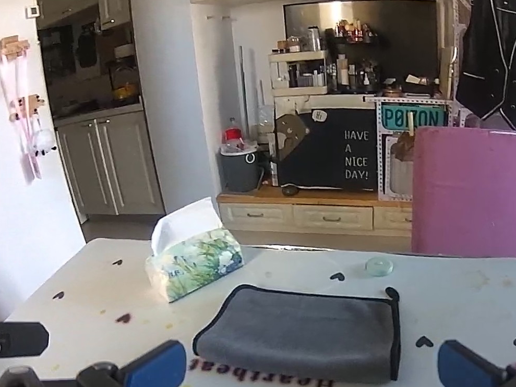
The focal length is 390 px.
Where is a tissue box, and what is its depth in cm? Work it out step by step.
Position in the image: (198, 261)
Edges: (151, 284), (236, 241)
Apparent size = √((236 - 151)² + (284 - 241)²) = 95 px
Real size ≈ 18.5 cm
Distance = focal length × real size / apparent size = 390 × 18.5 / 95 = 75.9 cm
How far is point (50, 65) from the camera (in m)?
2.617
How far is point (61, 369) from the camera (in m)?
0.528
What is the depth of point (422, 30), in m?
2.066
